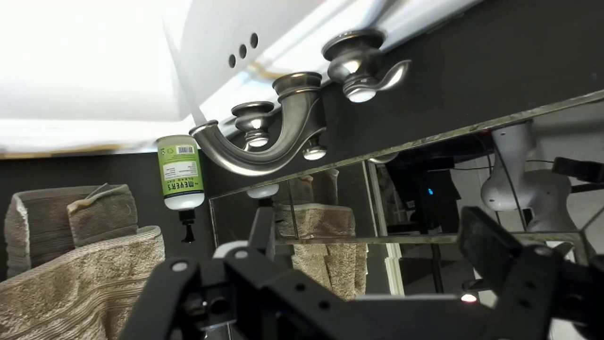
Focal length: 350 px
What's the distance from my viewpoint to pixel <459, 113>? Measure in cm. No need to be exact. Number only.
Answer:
33
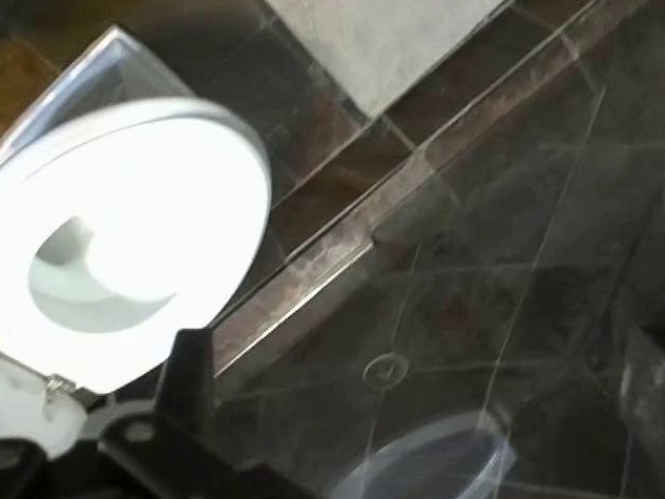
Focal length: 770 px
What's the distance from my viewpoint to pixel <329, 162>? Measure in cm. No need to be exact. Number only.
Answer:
127
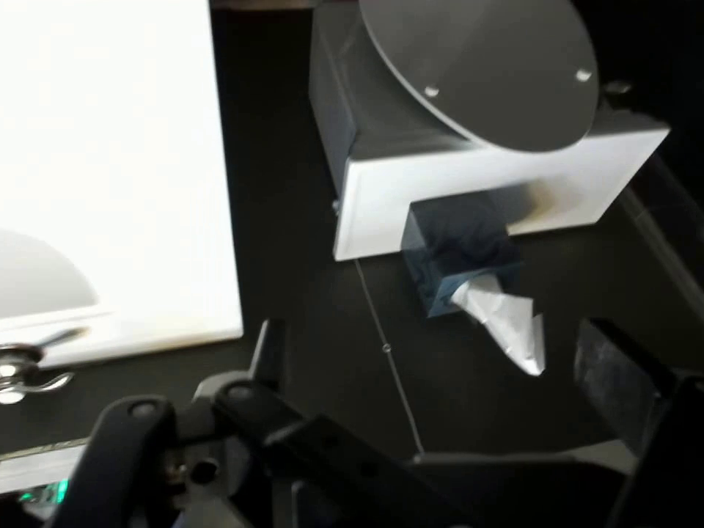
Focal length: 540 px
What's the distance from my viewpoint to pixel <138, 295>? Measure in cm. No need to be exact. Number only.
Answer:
62
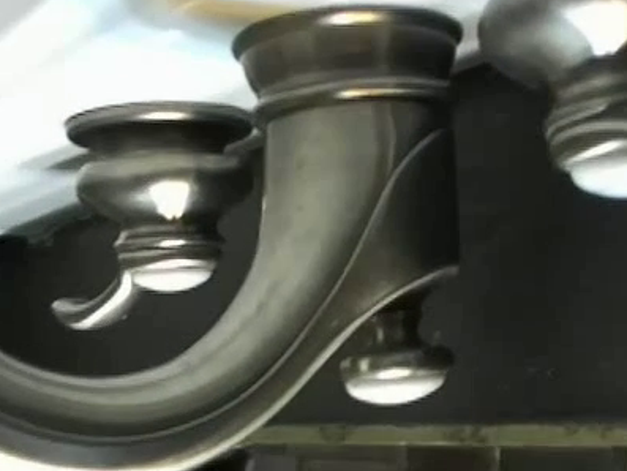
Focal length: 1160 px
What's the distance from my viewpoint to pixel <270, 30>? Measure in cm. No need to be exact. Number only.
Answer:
30
